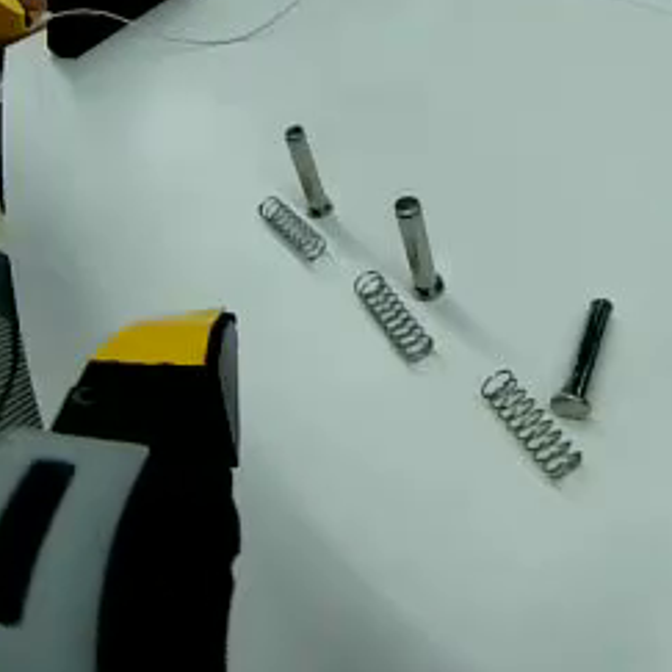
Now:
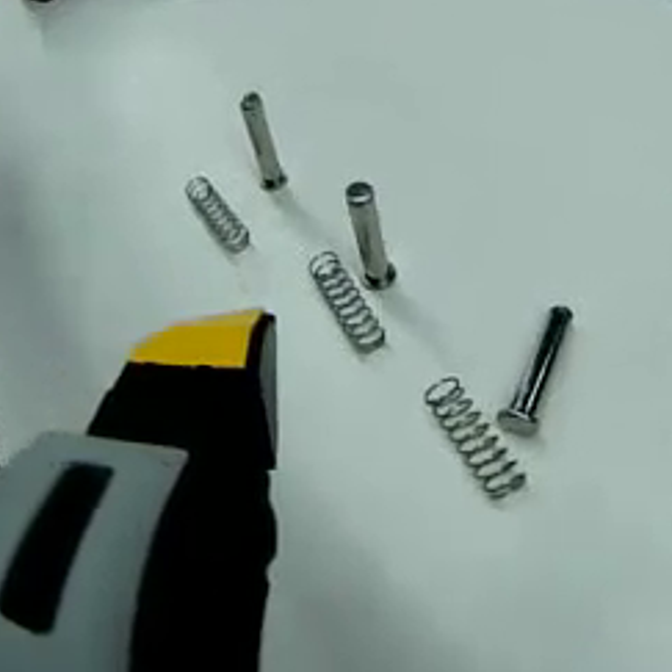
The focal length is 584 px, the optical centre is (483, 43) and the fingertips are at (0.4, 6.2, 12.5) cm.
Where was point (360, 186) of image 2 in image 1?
[408, 200]
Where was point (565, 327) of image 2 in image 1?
[606, 318]
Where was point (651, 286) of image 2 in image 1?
out of view
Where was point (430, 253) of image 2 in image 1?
[474, 261]
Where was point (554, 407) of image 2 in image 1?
[603, 391]
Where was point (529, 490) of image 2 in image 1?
[585, 469]
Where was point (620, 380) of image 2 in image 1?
[662, 365]
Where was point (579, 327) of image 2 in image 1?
[619, 318]
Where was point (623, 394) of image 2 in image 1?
[665, 377]
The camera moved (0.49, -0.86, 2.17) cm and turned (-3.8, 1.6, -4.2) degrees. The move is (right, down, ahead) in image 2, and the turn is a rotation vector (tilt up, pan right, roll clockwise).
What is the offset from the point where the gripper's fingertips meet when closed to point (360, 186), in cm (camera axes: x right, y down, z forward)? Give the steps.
In image 1: (408, 200)
Lens distortion: small
With the camera's turn undone = (408, 200) rotated by (3.8, -1.6, 4.2) degrees = (383, 153)
Disparity in y = 153 - 186 = -33 px
Pixels from centre = 153 - 43 = 110 px
Depth = (focal length · move down - pixels from centre · move ahead) / disparity = (584 · (-0.86) - 110 · 2.17) / (-33) = (-502.24 - 238.7) / (-33) = -740.94 / (-33) = 22.5 cm
Right of the camera ≈ -4.9 cm
Down from the camera ≈ 5.7 cm
From the fingertips = (right, down, depth) - fingertips = (-4.9, 5.7, 22.5) - (0.4, 6.2, 12.5) = (-5.3, -0.5, 10.0) cm
Between the fingers? no
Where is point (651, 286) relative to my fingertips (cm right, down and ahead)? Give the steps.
In image 1: out of view, so can't triangulate
Depth by eye ≈ 24.3 cm
Right of the camera ≈ 7.7 cm
Down from the camera ≈ 11.1 cm
From the fingertips = (right, down, depth) - fingertips = (7.7, 11.1, 24.3) - (0.4, 6.2, 12.5) = (7.3, 4.9, 11.8) cm
Between the fingers? no
